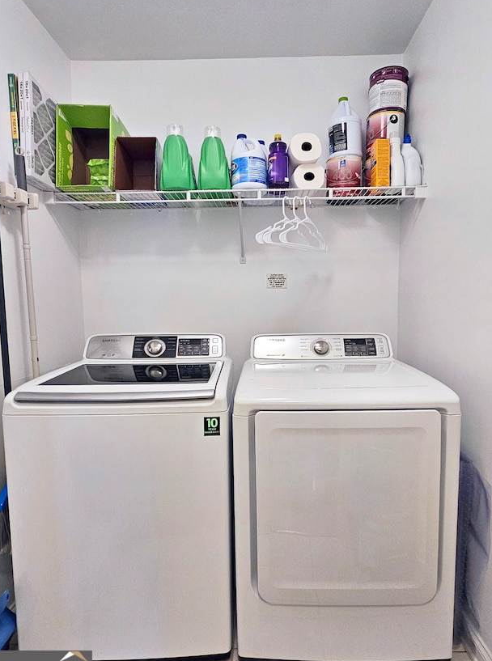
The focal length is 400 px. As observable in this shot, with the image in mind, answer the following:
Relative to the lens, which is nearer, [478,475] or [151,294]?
[478,475]

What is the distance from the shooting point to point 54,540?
132 cm

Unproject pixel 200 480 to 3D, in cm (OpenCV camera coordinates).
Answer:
(-15, 50, 130)

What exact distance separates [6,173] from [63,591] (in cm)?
157

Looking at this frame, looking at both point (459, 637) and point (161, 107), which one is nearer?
point (459, 637)

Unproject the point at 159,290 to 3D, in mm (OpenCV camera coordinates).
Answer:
(-476, -221, 2167)

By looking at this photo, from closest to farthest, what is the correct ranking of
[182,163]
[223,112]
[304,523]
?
[304,523], [182,163], [223,112]

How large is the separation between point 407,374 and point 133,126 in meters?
1.84

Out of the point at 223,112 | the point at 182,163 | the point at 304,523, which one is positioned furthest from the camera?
the point at 223,112

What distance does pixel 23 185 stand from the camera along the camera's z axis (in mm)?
1518

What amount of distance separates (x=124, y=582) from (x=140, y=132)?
6.74ft

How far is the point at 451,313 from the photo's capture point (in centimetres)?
158

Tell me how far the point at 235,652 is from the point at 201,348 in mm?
1194

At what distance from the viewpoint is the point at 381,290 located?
7.01ft

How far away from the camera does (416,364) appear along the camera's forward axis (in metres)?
1.91

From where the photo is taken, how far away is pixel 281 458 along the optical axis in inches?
50.7

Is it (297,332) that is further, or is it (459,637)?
(297,332)

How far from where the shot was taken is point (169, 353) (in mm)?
1845

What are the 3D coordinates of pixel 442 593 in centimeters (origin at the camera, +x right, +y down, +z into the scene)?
(66, 89, 132)

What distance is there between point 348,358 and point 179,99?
158cm

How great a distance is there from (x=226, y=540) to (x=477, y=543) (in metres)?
0.90

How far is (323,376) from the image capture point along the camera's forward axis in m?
1.50

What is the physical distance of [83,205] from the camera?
2.03 metres
